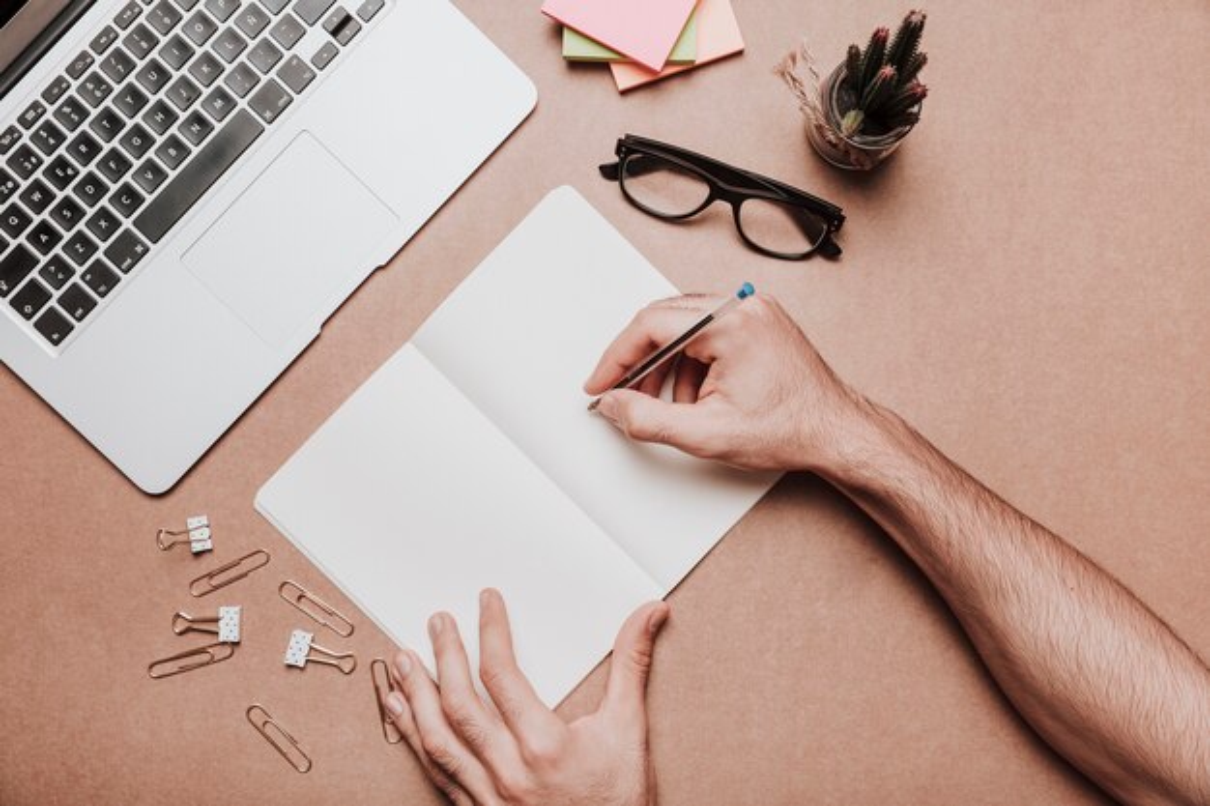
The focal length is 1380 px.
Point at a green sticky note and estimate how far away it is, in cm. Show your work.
Position in the image: (605, 55)
Edges: (563, 49), (696, 43)
Size in the image = √((696 − 563)² + (49 − 43)²) = 133 px
Actual size ≈ 7.8 cm
Distance = focal length × actual size ÷ size in the image = 1380 × 7.8 ÷ 133 = 80.9 cm
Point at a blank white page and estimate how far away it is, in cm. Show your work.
Position in the image: (451, 528)
Edges: (316, 435), (613, 633)
Size in the image = √((613 − 316)² + (633 − 435)²) = 357 px
Actual size ≈ 20.6 cm
Distance = focal length × actual size ÷ size in the image = 1380 × 20.6 ÷ 357 = 79.6 cm
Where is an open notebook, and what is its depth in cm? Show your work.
Position in the image: (509, 462)
Edges: (420, 652), (617, 234)
Size in the image = √((617 − 420)² + (652 − 234)²) = 462 px
Actual size ≈ 26.7 cm
Distance = focal length × actual size ÷ size in the image = 1380 × 26.7 ÷ 462 = 79.8 cm
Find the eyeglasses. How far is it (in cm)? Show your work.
Position in the image: (725, 182)
Edges: (607, 163), (839, 246)
Size in the image = √((839 − 607)² + (246 − 163)²) = 246 px
Actual size ≈ 14.5 cm
Distance = focal length × actual size ÷ size in the image = 1380 × 14.5 ÷ 246 = 81.3 cm
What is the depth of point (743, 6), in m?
0.815
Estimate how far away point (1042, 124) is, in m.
0.820
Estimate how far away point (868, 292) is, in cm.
81.5
